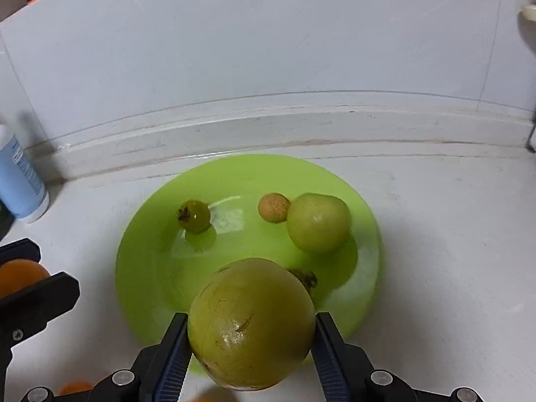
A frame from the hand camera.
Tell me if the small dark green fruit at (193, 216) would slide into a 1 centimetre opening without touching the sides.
No

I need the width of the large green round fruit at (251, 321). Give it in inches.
Approx. 1.9 inches

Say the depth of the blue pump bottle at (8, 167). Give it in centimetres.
Approx. 26.1 centimetres

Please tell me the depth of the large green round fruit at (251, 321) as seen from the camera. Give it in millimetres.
Approx. 96 millimetres

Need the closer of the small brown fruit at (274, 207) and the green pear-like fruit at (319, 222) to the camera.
The green pear-like fruit

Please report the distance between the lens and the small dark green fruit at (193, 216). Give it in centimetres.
Approx. 25.4 centimetres

